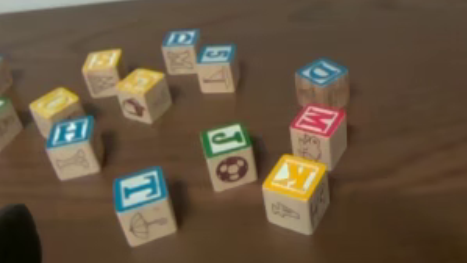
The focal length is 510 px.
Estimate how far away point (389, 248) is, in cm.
28.5
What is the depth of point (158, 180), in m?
0.308
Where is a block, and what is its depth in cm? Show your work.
Location: (295, 185)
Opposite edges: (285, 226), (307, 160)
Apparent size = sqrt((307 - 285)^2 + (226 - 160)^2) = 70 px
Actual size: about 4.0 cm
Depth = focal length * actual size / apparent size = 510 * 4.0 / 70 = 29.1 cm
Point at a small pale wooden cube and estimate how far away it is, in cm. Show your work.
Location: (142, 90)
Opposite edges: (117, 96), (171, 96)
Apparent size = 171 - 117 = 54 px
Actual size: about 4.2 cm
Depth = focal length * actual size / apparent size = 510 * 4.2 / 54 = 39.7 cm
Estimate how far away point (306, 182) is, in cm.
29.5
